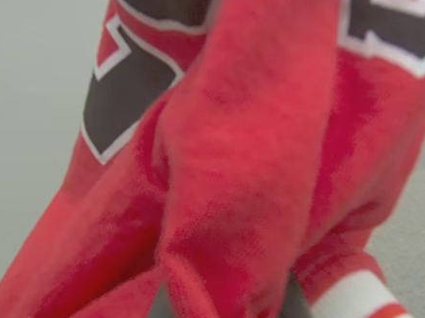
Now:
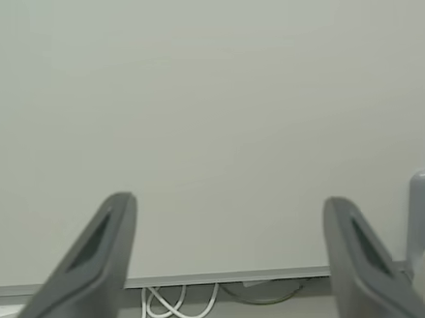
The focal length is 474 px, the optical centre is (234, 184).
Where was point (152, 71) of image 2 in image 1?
out of view
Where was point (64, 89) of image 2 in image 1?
out of view
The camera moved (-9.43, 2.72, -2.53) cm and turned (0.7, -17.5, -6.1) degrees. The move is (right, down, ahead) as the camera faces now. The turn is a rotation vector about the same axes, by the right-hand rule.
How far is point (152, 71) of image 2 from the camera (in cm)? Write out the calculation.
Same point in image 1: out of view, so can't triangulate
Depth ≈ 63.5 cm
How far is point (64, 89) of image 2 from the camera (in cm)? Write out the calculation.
Same point in image 1: out of view, so can't triangulate
Depth ≈ 65.0 cm
